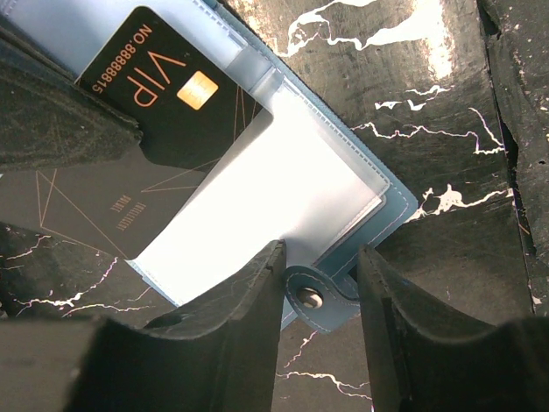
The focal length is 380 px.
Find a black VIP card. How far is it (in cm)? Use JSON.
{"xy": [151, 74], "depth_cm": 11.4}
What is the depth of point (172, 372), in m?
0.047
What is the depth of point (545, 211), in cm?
15.0
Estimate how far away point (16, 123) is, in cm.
9.8
